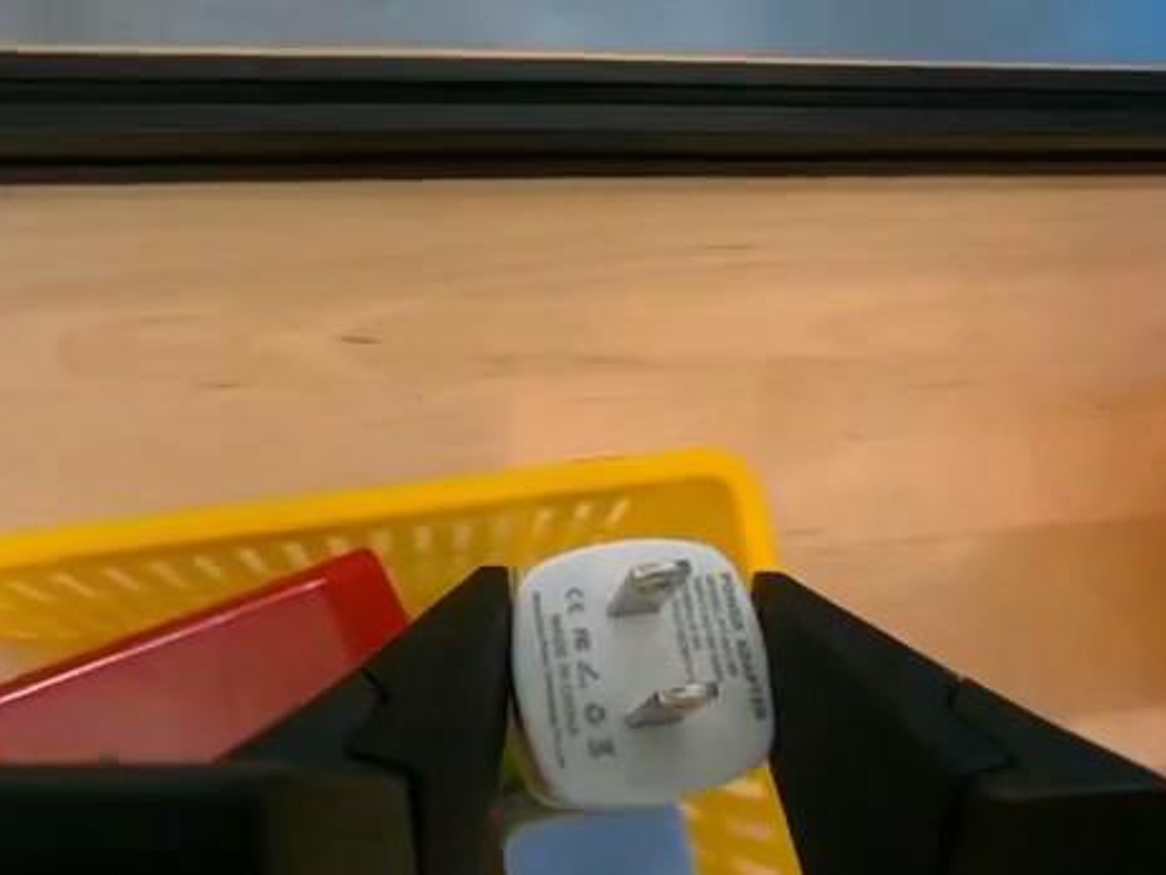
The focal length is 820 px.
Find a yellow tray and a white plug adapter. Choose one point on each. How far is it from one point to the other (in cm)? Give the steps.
Yellow tray: pixel (241, 570), depth ≈ 12.8 cm
White plug adapter: pixel (641, 671), depth ≈ 8.9 cm
Gap in the image plane ≈ 5.9 cm
Depth gap = 12.8 - 8.9 = 3.9 cm
Distance = √(gap in the image plane² + depth gap²) = √(5.9² + 3.9²) = 7.1 cm
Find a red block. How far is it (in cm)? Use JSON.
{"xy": [188, 681], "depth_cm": 10.7}
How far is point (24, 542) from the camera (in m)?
0.119
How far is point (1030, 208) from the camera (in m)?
0.227
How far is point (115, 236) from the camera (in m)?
0.187
